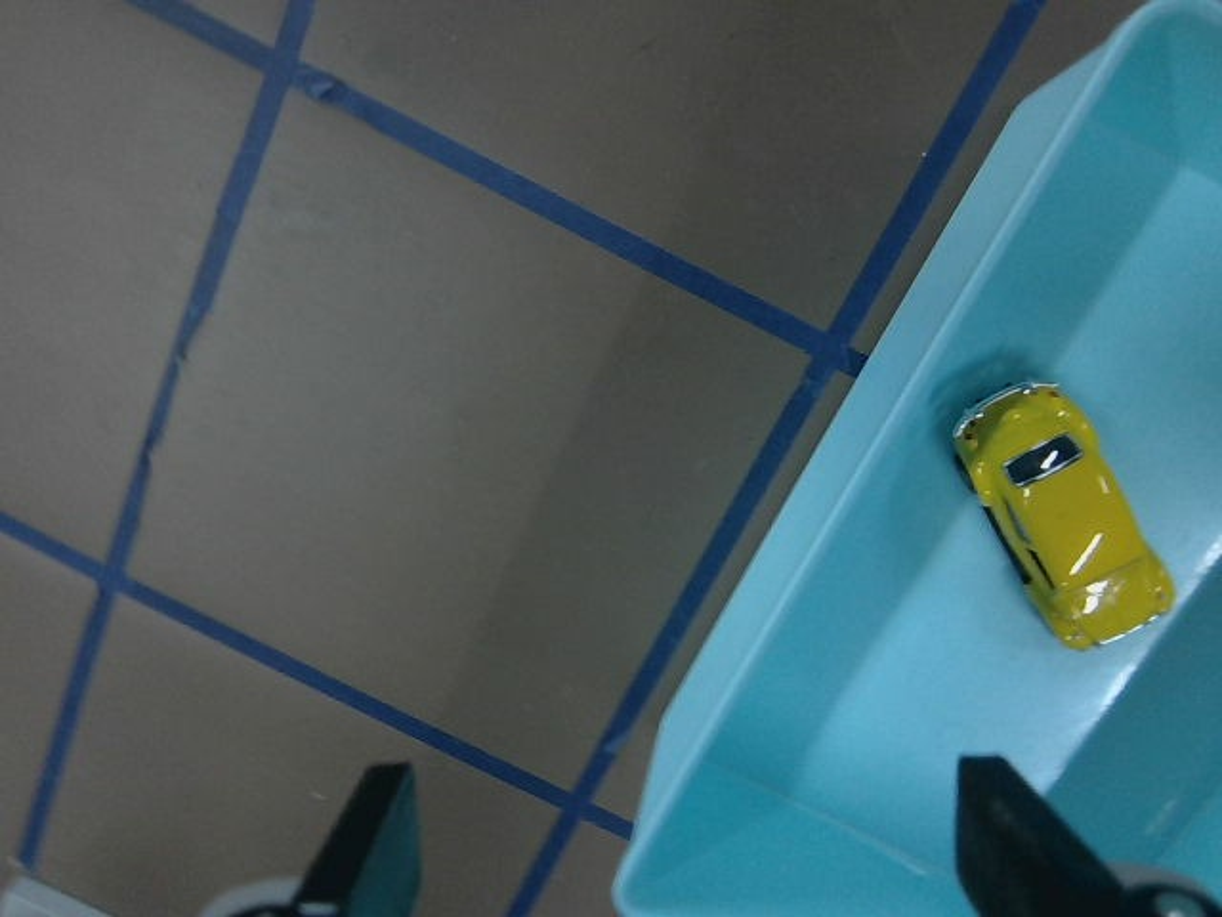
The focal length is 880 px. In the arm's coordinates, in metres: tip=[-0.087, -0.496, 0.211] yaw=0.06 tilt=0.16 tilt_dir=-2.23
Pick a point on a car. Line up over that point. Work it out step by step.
Car: at (1041, 478)
Where the gripper would land: (700, 489)
Error right in the picture ≈ 0.122 m
Error up in the picture ≈ 0.016 m
Picture right, in the arm's axes = (cos(yaw), sin(yaw)) = (cos(0.06), sin(0.06)) = (0.998, 0.060)
Picture up, in the arm's axes = (-sin(yaw), cos(yaw)) = (-0.060, 0.998)
Move = error right × picture right + error up × picture up = 0.122 × (0.998, 0.060) + 0.016 × (-0.060, 0.998) = (0.121, 0.023) m
New position = tip + move = (-0.087, -0.496) + (0.121, 0.023) = (0.034, -0.473) m
Length of the move = √(0.121² + 0.023²) = 0.123 m
Lined up before moving (within 0.02 m)? 0.123 ≥ 0.02, so no
